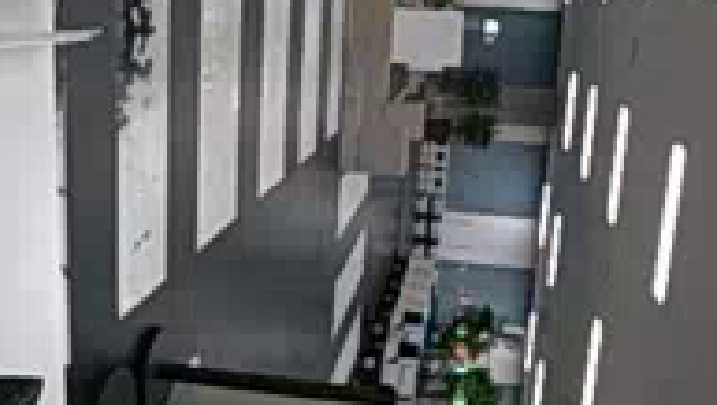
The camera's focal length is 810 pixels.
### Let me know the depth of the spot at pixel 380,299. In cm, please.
1120 cm from the camera.

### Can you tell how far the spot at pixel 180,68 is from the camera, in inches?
About 113 in.

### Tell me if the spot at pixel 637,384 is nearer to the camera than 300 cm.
no

